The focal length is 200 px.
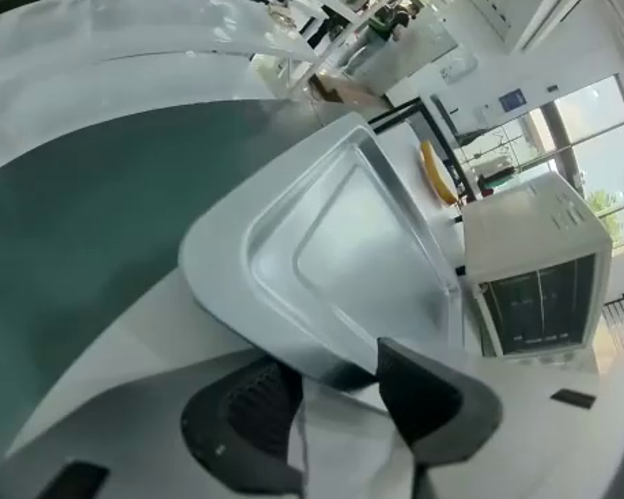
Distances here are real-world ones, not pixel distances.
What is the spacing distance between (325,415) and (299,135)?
153.5cm

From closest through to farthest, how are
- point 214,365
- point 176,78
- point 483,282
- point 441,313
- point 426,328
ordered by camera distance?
1. point 214,365
2. point 426,328
3. point 441,313
4. point 483,282
5. point 176,78

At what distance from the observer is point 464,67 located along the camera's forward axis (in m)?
2.143

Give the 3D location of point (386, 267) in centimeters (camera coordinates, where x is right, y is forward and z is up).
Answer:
(6.1, 16.1, -1.5)

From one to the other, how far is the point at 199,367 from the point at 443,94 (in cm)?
435.7

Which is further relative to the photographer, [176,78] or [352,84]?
[352,84]

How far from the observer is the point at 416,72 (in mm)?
2571

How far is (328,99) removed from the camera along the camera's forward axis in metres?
2.156

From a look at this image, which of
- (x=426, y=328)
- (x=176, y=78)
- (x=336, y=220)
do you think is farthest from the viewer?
(x=176, y=78)

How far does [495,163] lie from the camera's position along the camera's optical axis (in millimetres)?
2657

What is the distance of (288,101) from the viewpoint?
1408 mm

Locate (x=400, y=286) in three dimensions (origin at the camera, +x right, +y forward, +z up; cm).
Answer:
(7.6, 16.7, -3.3)

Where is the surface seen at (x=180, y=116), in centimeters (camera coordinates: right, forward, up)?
(-69.2, 85.9, 66.7)

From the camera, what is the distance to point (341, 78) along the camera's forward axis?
8.404ft

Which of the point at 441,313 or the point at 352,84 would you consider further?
the point at 352,84

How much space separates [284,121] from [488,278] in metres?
1.475

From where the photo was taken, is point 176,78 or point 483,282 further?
point 176,78

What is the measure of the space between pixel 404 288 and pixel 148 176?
983 millimetres

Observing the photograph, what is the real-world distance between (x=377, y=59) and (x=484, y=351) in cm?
433.6

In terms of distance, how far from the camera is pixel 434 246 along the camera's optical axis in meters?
0.241

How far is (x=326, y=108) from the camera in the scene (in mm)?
1734

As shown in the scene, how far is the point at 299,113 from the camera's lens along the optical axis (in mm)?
1438

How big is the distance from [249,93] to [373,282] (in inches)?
65.45
